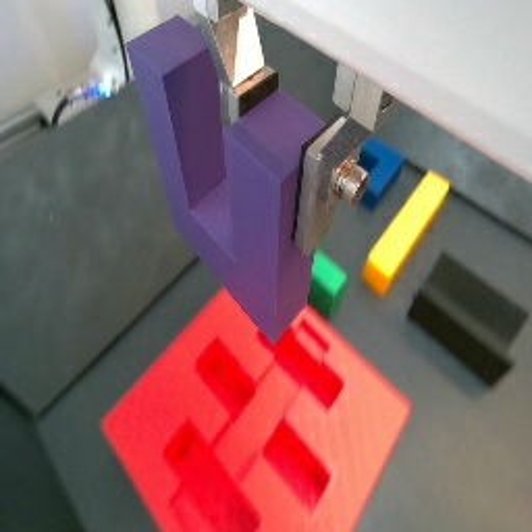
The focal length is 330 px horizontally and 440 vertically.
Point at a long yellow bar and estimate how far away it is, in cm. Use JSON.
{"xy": [385, 260], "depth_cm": 45.4}
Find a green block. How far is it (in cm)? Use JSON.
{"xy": [327, 285], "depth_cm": 42.5}
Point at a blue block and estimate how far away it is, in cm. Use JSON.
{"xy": [383, 163], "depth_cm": 56.7}
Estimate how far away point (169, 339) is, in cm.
43.9
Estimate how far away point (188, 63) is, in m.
0.15
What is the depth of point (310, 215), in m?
0.13
